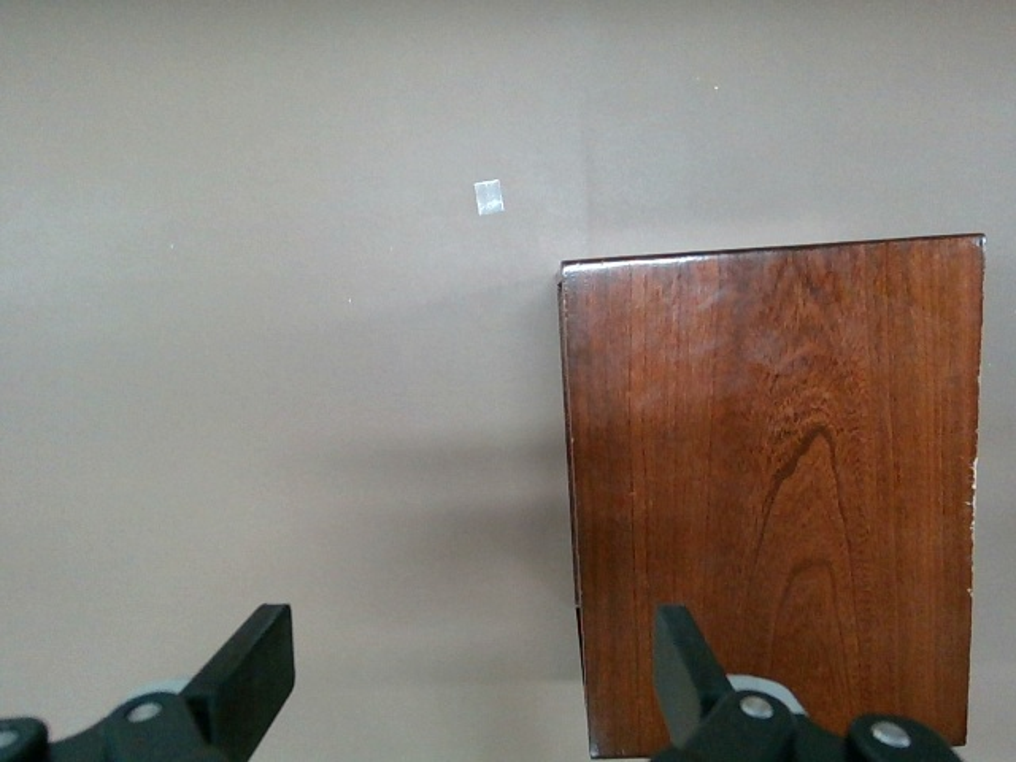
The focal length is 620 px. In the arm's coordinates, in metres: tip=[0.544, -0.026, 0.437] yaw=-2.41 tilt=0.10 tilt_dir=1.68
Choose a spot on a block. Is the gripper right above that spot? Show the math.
Block: at (770, 404)
Spot straight below the gripper: (527, 376)
Offset right in the image ≈ 0.160 m
Offset up in the image ≈ 0.011 m (measured in the arm's xy plane; from this camera angle, the point appears below the landing spot)
Image right, in the arm's axes = (cos(yaw), sin(yaw)) = (cos(-2.41), sin(-2.41)) = (-0.744, -0.668)
Image up, in the arm's axes = (-sin(yaw), cos(yaw)) = (0.668, -0.744)
Move = offset right * image right + offset up * image up = 0.160 * (-0.744, -0.668) + 0.011 * (0.668, -0.744) = (-0.112, -0.115) m
Goal = tip + move = (0.544, -0.026) + (-0.112, -0.115) = (0.432, -0.141) m
Distance to move = sqrt((-0.112)^2 + (-0.115)^2) = 0.161 m
Lined up (within 0.02 m)? 0.161 >= 0.02, so no
